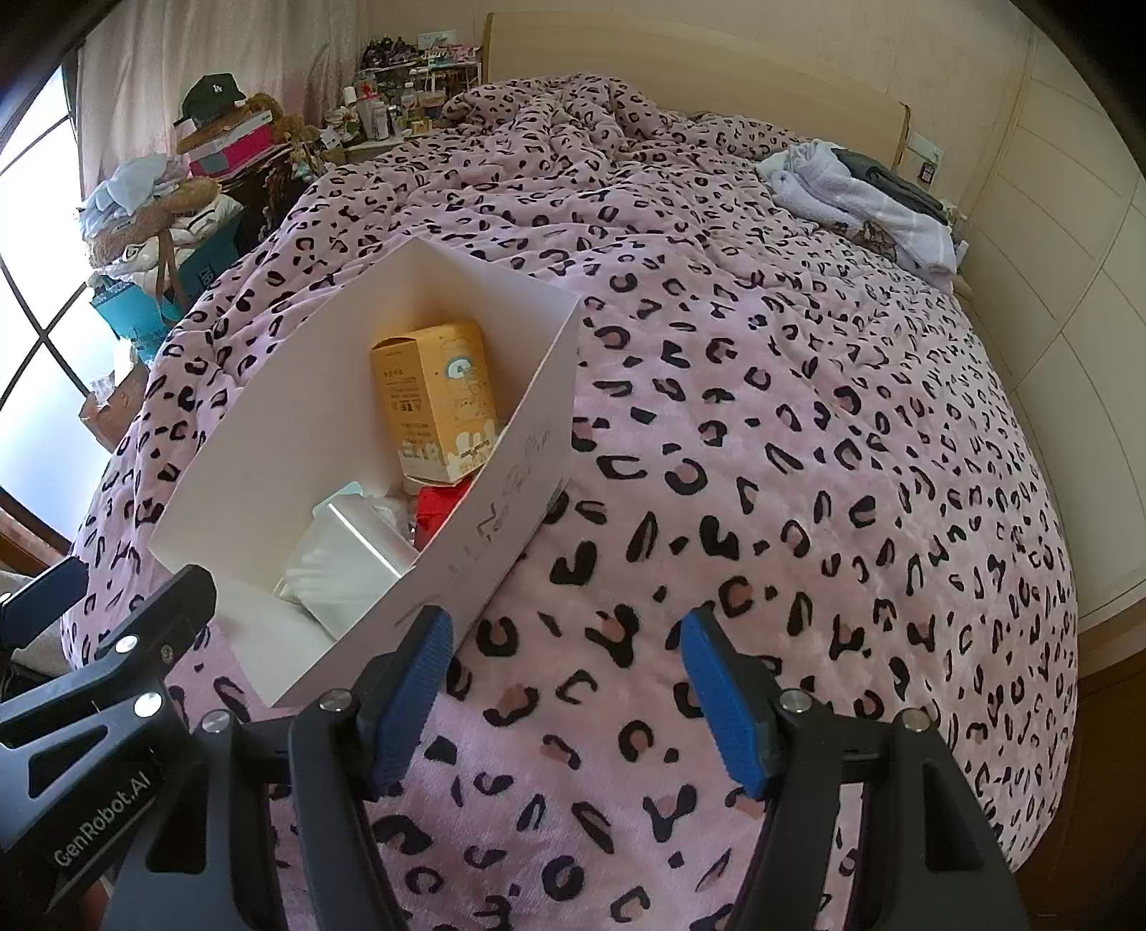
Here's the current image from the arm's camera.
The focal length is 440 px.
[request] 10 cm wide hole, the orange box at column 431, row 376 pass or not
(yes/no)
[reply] Yes.
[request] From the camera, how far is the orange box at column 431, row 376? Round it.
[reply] 21 cm.
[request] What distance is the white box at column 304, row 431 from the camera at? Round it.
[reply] 20 cm.
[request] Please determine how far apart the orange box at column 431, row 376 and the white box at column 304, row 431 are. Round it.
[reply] 7 cm.
